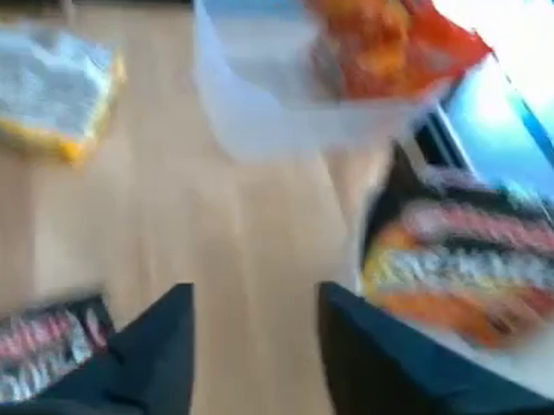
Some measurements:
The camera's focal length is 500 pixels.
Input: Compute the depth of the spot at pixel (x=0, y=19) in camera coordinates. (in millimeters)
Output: approximately 425 mm
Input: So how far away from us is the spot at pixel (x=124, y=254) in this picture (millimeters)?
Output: approximately 322 mm
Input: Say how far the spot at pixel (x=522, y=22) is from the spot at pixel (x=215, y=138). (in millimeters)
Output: approximately 2641 mm
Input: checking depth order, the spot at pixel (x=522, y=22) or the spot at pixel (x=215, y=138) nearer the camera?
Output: the spot at pixel (x=215, y=138)
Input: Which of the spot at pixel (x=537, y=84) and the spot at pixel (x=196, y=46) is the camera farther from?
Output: the spot at pixel (x=537, y=84)
